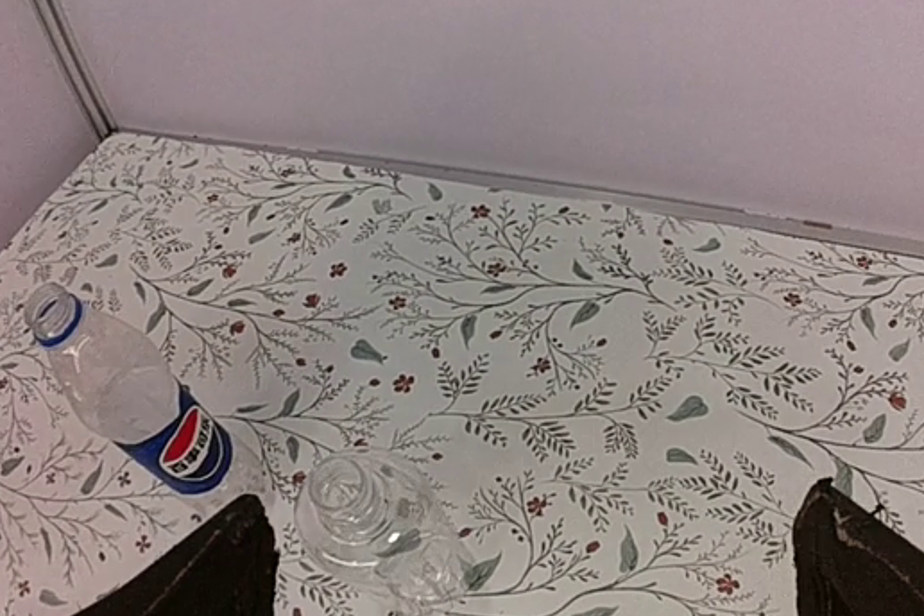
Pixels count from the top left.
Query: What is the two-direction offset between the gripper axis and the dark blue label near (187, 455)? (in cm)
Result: 19.7 centimeters to the left, then 16.5 centimeters down
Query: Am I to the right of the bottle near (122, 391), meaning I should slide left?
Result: Yep
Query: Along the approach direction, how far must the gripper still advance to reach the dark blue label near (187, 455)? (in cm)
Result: Roughly 15.1 centimeters
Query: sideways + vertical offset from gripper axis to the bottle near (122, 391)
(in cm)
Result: 20.4 centimeters to the left, then 9.9 centimeters down
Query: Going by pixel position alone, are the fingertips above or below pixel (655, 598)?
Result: Above
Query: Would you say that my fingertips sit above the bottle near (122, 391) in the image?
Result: Nope
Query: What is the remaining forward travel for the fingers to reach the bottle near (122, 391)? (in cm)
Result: Roughly 13.1 centimeters
